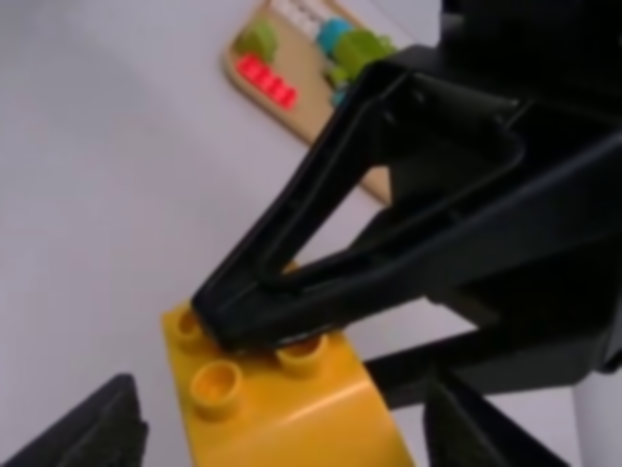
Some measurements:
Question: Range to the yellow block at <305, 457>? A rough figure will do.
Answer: 81 mm.

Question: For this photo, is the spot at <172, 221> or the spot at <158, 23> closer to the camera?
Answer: The spot at <172, 221>.

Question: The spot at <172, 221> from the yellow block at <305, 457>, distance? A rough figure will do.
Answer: 298 mm.

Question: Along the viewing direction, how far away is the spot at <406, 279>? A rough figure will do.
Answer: 90 mm.

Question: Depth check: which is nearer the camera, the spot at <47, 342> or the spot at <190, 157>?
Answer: The spot at <47, 342>.

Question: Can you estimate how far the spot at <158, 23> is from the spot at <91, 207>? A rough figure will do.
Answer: 211 mm.

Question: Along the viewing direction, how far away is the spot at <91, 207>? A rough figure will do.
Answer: 325 mm.

